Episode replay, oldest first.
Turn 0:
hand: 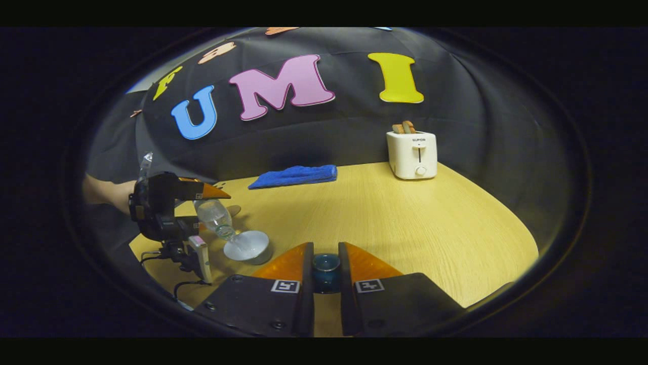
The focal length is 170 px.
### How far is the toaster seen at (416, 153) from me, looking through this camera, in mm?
425 millimeters

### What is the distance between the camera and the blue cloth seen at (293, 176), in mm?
652 millimeters

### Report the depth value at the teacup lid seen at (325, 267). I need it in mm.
105 millimeters

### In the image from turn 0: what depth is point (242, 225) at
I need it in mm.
402 millimeters

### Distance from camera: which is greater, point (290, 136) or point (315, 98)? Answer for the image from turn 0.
Point (290, 136)

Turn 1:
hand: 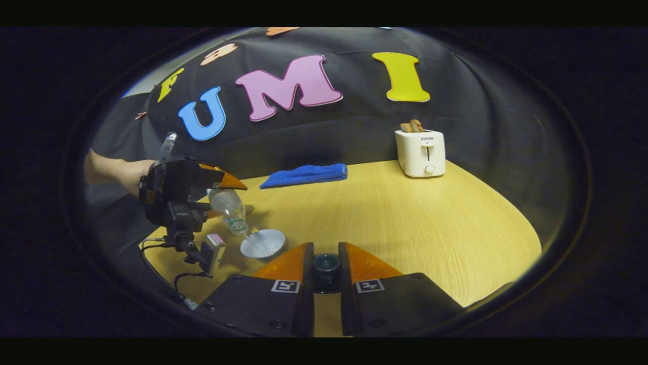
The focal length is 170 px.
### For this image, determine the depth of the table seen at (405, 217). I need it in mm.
323 millimeters

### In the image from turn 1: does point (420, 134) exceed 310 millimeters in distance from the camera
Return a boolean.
True

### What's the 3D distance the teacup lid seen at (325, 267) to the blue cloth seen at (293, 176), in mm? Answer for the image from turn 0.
572 millimeters

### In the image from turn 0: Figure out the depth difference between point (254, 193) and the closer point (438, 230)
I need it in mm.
348 millimeters

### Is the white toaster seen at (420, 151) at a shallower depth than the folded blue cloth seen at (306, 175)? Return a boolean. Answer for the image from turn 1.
True

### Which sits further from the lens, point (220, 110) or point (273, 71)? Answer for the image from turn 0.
Point (220, 110)

